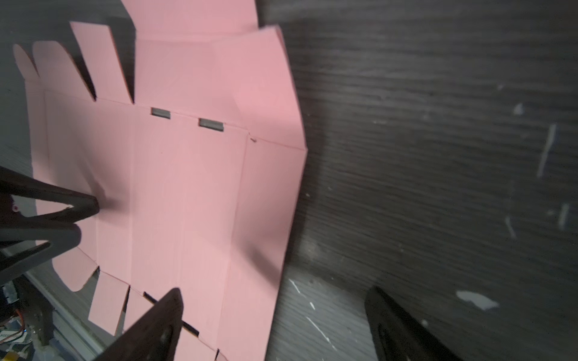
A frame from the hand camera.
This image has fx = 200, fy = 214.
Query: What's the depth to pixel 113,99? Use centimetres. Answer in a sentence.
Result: The estimated depth of pixel 113,99 from the camera is 15 centimetres.
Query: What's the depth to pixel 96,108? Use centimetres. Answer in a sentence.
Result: Seen from the camera, pixel 96,108 lies at a depth of 16 centimetres.
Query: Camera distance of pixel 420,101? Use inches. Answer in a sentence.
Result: From where the picture was taken, pixel 420,101 is about 3 inches away.
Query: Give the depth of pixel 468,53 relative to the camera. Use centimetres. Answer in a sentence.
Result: Pixel 468,53 appears at a camera distance of 7 centimetres.
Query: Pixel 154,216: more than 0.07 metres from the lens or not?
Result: yes
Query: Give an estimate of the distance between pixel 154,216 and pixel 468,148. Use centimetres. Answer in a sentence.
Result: The distance separating pixel 154,216 and pixel 468,148 is roughly 18 centimetres.
